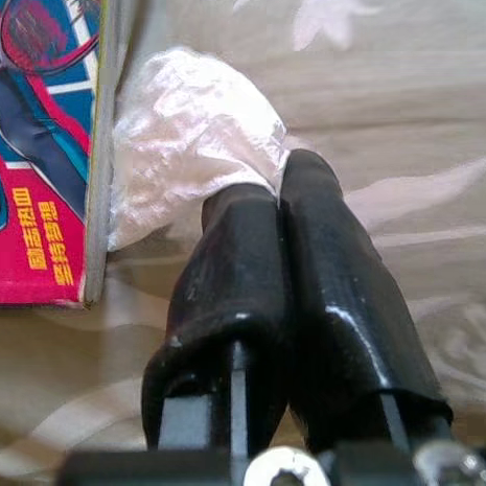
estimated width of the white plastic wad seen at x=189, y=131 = 4 cm.
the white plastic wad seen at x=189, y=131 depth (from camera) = 10 cm.
